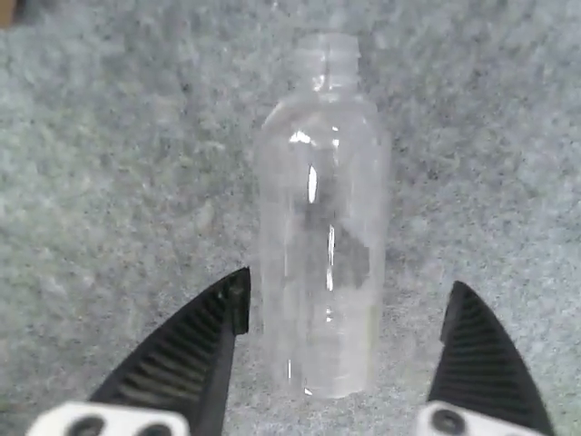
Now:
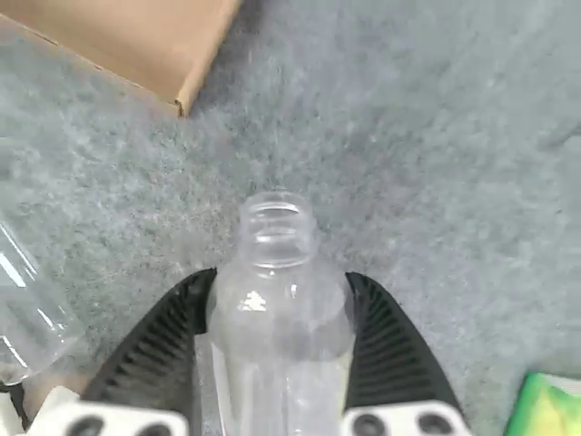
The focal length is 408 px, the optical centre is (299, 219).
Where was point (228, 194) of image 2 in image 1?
[122, 161]
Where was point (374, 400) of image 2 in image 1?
on the gripper
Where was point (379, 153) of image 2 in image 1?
[402, 67]
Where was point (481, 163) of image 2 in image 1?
out of view
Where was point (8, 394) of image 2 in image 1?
out of view
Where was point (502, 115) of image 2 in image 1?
out of view
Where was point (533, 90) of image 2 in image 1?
out of view
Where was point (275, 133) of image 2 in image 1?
[195, 39]
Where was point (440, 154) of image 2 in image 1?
[521, 61]
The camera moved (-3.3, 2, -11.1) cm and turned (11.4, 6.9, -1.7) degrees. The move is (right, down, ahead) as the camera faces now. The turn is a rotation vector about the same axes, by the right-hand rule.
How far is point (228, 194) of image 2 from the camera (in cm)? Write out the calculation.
Match in image 1: (122, 161)
Lens distortion: small
Without the rotation = (122, 161) rotated by (-11.4, -6.9, 1.7) degrees = (63, 235)
Parallax in x = 63 - 228 = -165 px
Pixels from centre = 63 - 299 = -236 px
Depth = (focal length × move right - pixels from centre × move ahead) / parallax = (408 × (-3.3) - (-236) × (-11.1)) / (-165) = (-1346.4 - 2619.6) / (-165) = -3966 / (-165) = 24.0 cm
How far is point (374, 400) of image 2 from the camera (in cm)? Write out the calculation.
Match in image 1: it moves with the camera, so can't triangulate
Depth by eye ≈ 8.1 cm
